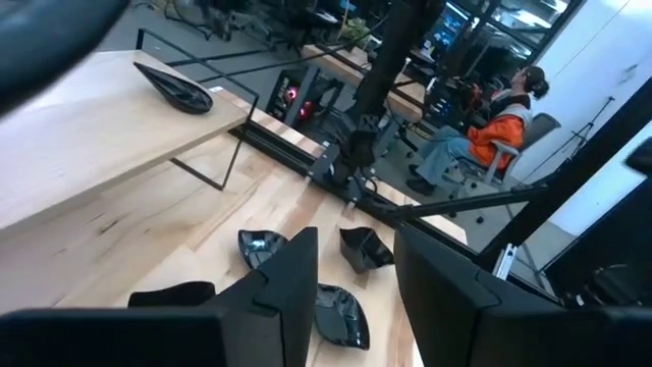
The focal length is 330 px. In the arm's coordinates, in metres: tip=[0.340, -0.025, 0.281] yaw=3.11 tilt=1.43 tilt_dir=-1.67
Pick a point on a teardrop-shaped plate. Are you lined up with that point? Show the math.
Teardrop-shaped plate: pixel (188, 98)
Where the gripper would land if it went straight down: below the picture
Error right in the picture ≈ -0.156 m
Error up in the picture ≈ 0.323 m
Picture right, in the arm's axes = (cos(yaw), sin(yaw)) = (cos(3.11), sin(3.11)) = (-1.000, 0.032)
Picture up, in the arm's axes = (-sin(yaw), cos(yaw)) = (-0.032, -1.000)
Move = error right × picture right + error up × picture up = -0.156 × (-1.000, 0.032) + 0.323 × (-0.032, -1.000) = (0.146, -0.328) m
Goal = tip + move = (0.340, -0.025) + (0.146, -0.328) = (0.486, -0.353) m
Distance to move = √(0.146² + (-0.328)²) = 0.359 m
Lined up (within 0.02 m)? 0.359 ≥ 0.02, so no
